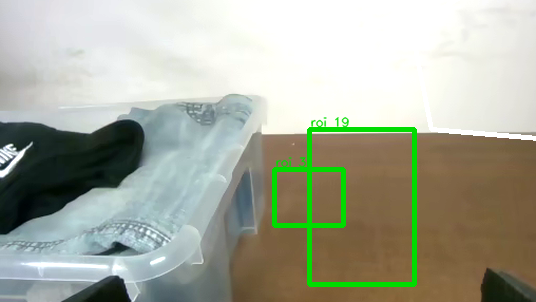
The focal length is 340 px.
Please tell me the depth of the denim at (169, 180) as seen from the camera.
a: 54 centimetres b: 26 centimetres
b
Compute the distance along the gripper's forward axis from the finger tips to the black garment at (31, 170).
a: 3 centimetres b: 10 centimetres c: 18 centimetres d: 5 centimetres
c
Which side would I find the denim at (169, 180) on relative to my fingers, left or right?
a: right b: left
b
